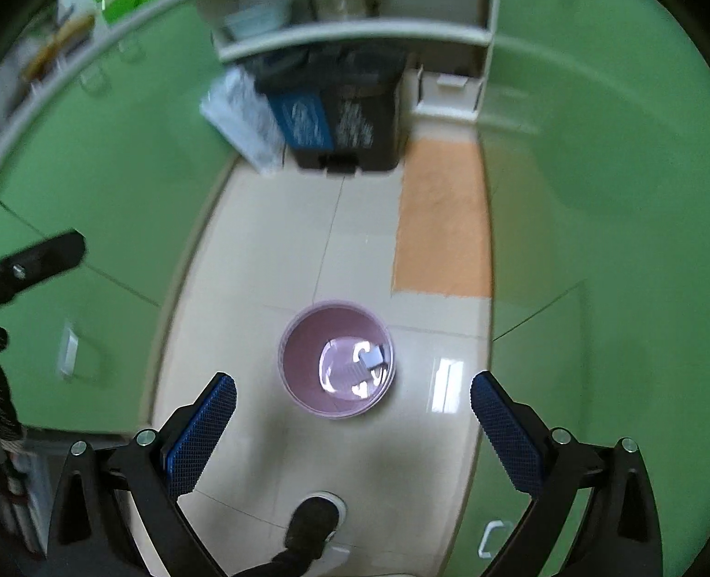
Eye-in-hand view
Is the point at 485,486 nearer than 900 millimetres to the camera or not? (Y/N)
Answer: Y.
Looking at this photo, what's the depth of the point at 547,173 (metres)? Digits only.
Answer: 0.350
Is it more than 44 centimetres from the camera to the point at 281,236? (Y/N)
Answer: Y.
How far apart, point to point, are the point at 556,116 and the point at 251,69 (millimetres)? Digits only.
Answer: 978
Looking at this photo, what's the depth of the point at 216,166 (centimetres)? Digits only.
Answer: 88.8
